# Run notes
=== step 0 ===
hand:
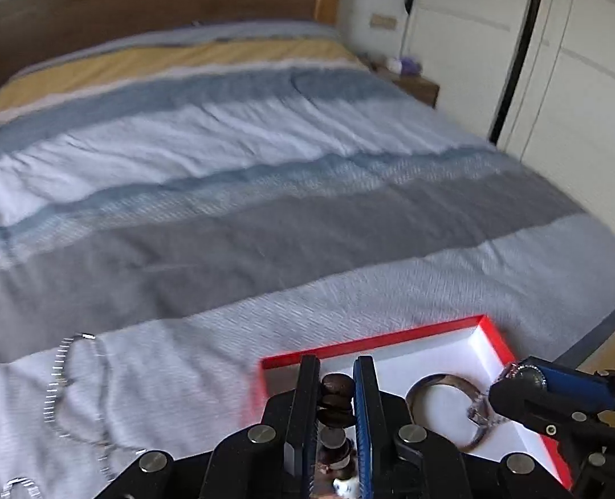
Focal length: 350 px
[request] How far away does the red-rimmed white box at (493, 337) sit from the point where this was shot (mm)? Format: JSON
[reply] {"result_mm": 273}
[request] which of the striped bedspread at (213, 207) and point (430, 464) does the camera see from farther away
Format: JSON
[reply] {"result": "striped bedspread at (213, 207)"}
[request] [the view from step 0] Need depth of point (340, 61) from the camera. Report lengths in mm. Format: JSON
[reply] {"result_mm": 1185}
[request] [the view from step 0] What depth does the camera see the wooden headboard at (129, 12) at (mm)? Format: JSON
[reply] {"result_mm": 1125}
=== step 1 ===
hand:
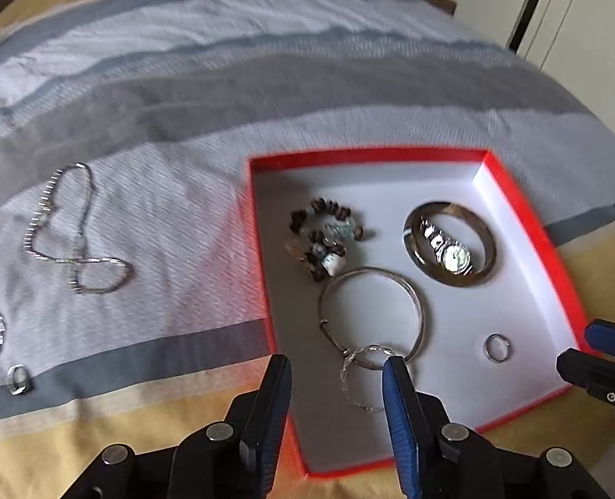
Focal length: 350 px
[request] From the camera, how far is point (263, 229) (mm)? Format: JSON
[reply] {"result_mm": 241}
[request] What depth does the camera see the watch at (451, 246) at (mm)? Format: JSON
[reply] {"result_mm": 245}
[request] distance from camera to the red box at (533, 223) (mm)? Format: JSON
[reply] {"result_mm": 228}
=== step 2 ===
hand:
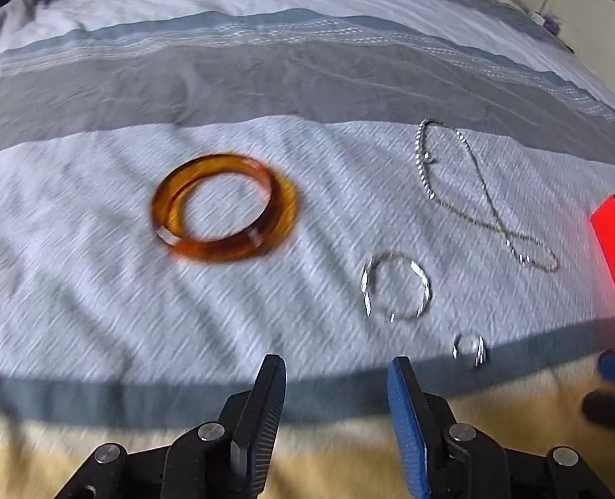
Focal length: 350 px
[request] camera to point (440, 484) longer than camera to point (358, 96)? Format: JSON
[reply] {"result": false}
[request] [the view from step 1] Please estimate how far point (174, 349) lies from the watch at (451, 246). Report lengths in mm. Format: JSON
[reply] {"result_mm": 202}
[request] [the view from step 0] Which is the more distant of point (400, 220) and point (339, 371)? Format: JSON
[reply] {"result": "point (400, 220)"}
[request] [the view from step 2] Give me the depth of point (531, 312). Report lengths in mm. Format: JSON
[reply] {"result_mm": 178}
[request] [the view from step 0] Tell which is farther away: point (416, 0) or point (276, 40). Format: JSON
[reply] {"result": "point (416, 0)"}
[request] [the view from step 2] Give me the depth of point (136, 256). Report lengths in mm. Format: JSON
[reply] {"result_mm": 171}
